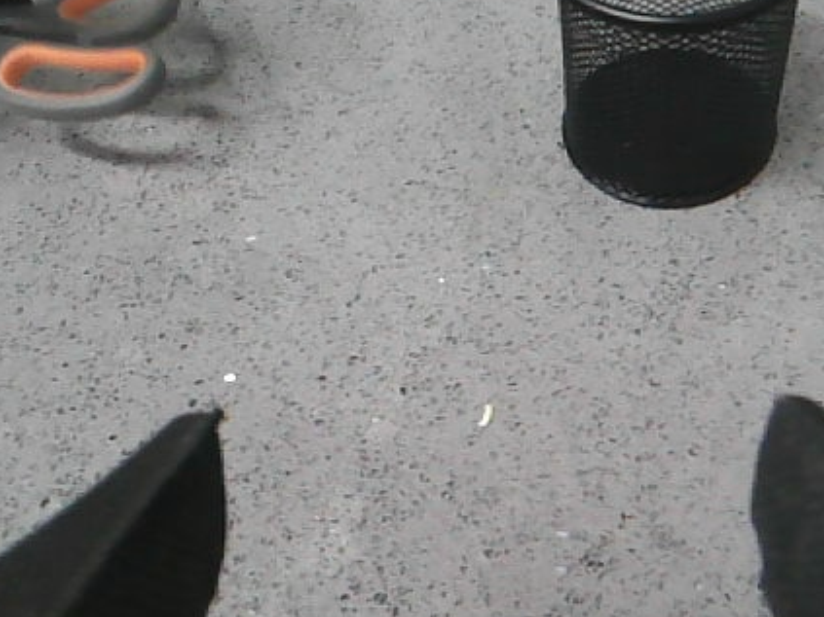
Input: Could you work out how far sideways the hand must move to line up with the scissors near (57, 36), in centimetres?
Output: Estimate: 17.3 cm left.
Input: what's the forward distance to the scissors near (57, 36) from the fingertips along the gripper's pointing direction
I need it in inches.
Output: Roughly 11.5 in ahead of the tips.
